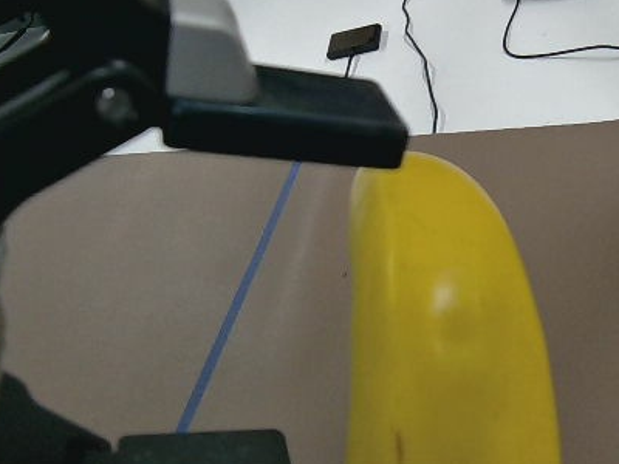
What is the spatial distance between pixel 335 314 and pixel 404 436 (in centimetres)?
41.5

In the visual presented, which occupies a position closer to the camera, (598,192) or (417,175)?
(417,175)

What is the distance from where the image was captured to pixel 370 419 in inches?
5.29

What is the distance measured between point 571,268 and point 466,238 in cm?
36.8

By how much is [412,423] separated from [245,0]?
3.690ft

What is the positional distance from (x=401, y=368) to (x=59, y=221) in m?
0.692

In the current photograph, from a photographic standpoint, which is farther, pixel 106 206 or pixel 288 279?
pixel 106 206

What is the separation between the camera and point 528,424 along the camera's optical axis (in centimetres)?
12.7

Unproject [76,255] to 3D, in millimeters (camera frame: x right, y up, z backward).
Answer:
(-224, -22, -717)

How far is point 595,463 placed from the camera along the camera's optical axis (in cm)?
39.7

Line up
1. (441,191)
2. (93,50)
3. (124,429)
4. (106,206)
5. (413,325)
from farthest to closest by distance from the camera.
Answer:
(106,206), (124,429), (441,191), (413,325), (93,50)

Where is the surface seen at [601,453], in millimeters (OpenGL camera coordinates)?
(165, -126, -399)

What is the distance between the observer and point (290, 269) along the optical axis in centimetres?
58.9

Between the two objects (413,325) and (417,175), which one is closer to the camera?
(413,325)

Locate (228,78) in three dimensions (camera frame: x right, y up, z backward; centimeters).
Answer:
(-1.1, 2.2, -10.0)

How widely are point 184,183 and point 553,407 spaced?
618 mm

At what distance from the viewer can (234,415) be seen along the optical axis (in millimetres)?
522

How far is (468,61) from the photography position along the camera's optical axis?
84.1cm

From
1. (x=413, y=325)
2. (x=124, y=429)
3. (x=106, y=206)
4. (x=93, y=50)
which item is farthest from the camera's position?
(x=106, y=206)

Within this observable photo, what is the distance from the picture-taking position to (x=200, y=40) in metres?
0.098

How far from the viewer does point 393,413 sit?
0.129 meters

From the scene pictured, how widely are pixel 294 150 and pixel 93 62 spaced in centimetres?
3.0

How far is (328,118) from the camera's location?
10.5 cm
